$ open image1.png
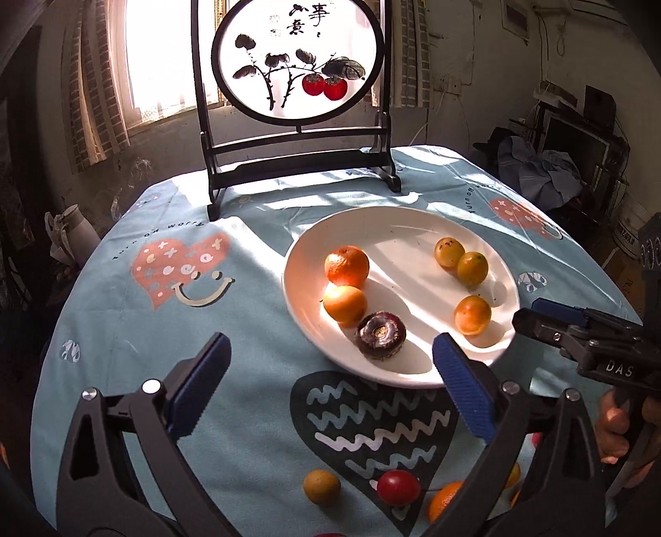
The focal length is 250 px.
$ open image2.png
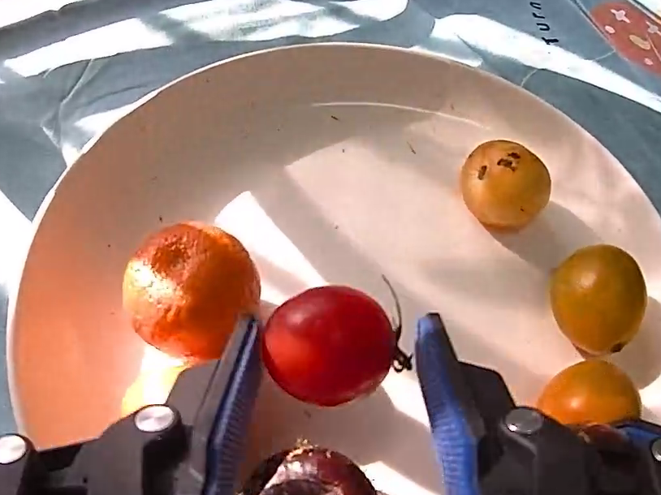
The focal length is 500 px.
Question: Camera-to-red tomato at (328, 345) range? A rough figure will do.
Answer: approximately 11 cm

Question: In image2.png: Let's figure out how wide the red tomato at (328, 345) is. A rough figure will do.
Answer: approximately 3 cm

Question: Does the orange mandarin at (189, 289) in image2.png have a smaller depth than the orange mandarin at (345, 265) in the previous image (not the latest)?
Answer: yes

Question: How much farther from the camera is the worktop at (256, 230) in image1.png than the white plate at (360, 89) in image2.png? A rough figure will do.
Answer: 11 cm

